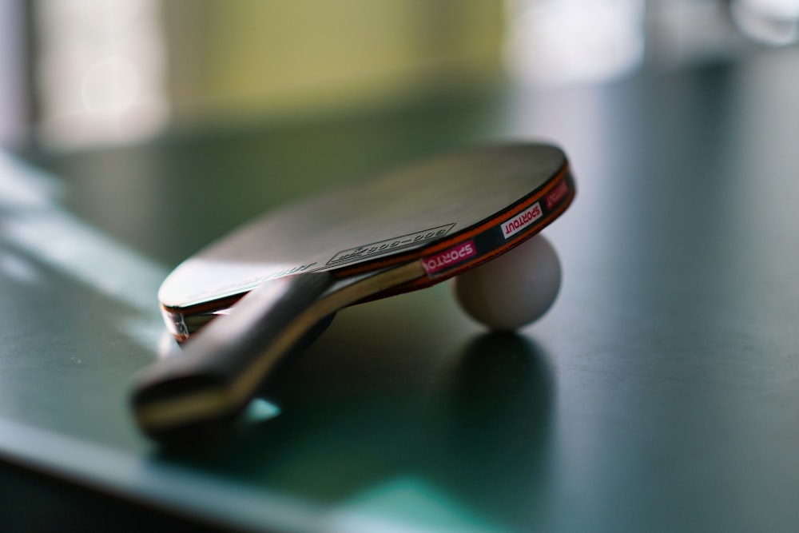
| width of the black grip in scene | 1.0 inches |
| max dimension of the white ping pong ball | 1.7 inches |
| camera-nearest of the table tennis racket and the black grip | the black grip |
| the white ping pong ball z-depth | 21.3 inches |
